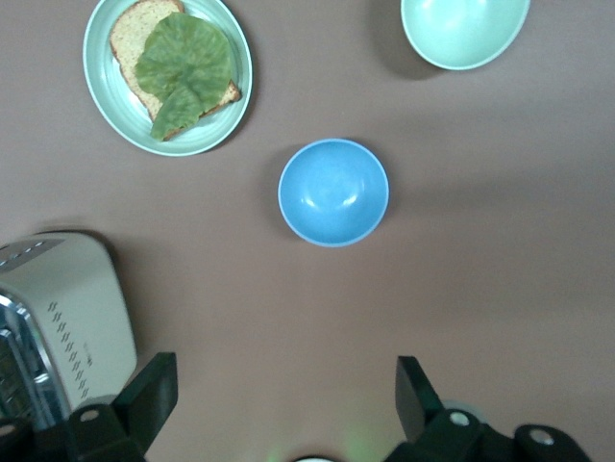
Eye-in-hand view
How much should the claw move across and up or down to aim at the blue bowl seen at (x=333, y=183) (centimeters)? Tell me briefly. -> Roughly 4.1 cm to the right and 10.2 cm up.
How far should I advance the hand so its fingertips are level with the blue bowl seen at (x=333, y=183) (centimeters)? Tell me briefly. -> The blue bowl seen at (x=333, y=183): 34.7 cm.
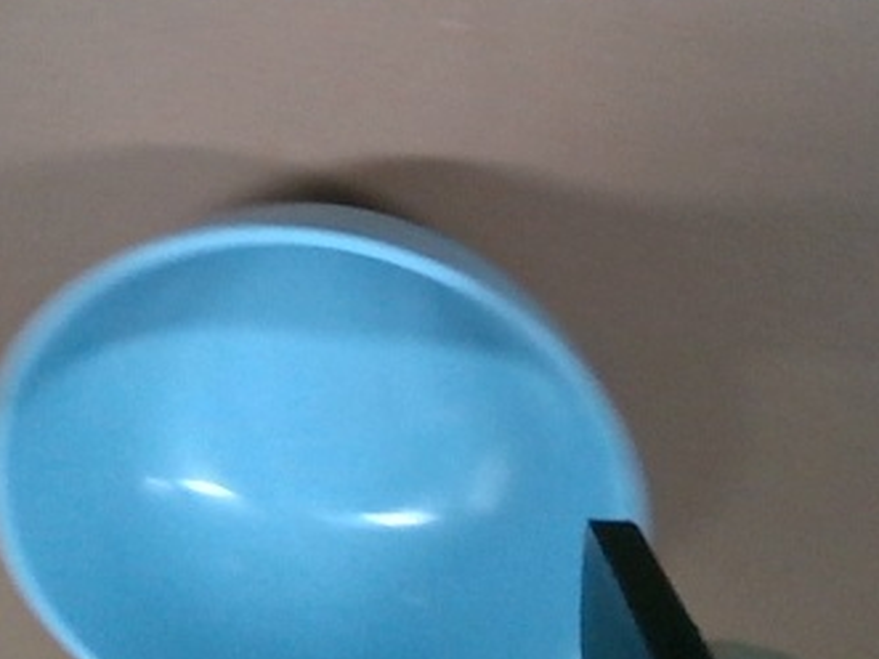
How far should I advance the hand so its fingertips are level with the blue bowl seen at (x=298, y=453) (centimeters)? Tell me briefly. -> The blue bowl seen at (x=298, y=453): 9.8 cm.
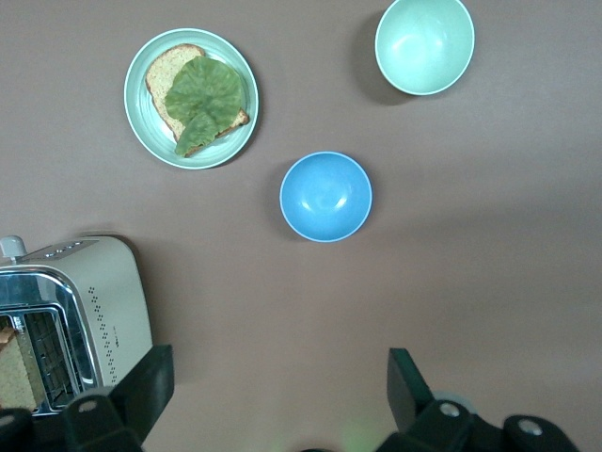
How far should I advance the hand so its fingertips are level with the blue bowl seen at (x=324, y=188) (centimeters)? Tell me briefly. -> The blue bowl seen at (x=324, y=188): 42.9 cm.
